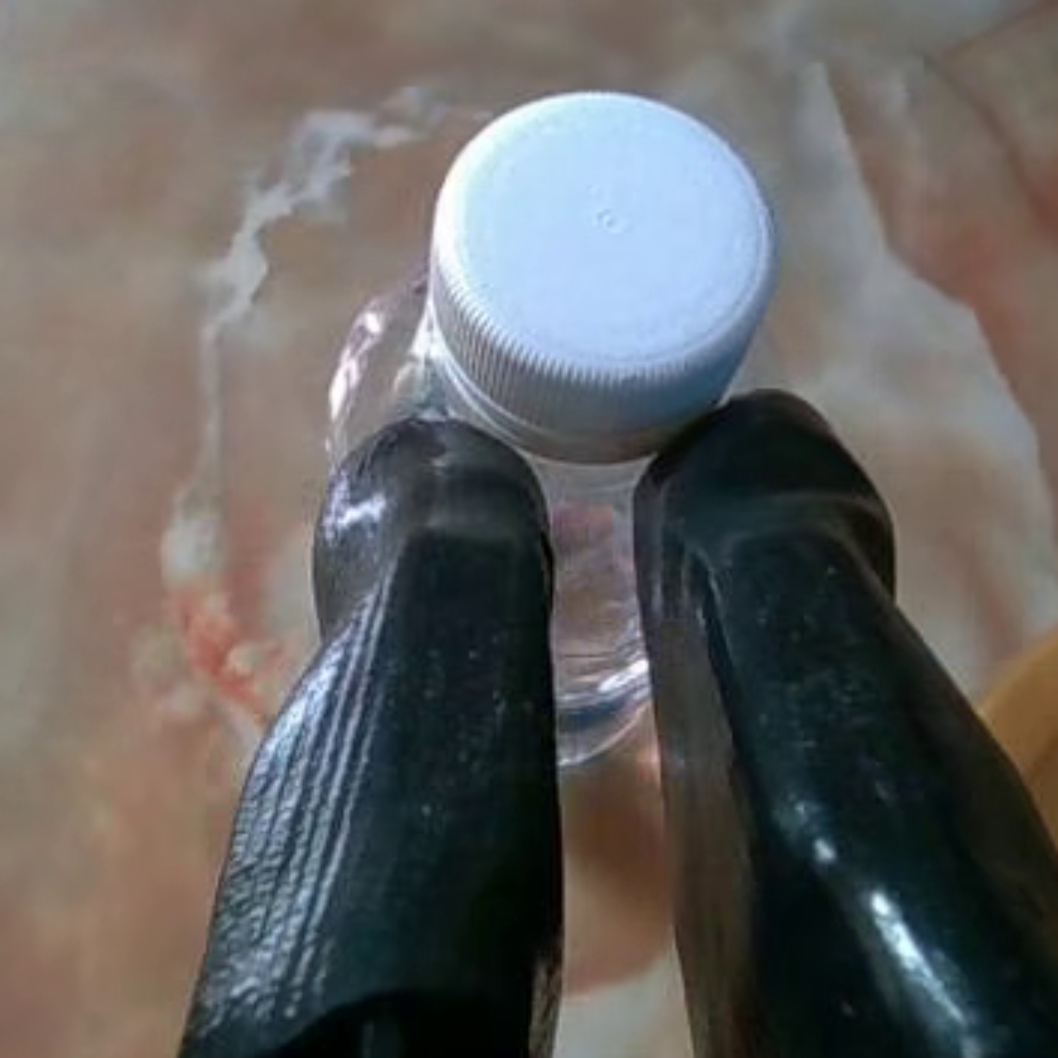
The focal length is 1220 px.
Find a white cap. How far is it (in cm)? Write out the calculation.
Pixel: (602, 231)
Endpoints: (602, 94), (602, 458)
Span in pixels = 458 − 94 = 364 px
Actual span ≈ 3.1 cm
Depth = focal length × actual span / span in pixels = 1220 × 3.1 / 364 = 10.4 cm
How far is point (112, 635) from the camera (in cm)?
22.6
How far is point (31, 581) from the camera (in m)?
0.230
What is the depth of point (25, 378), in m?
0.246
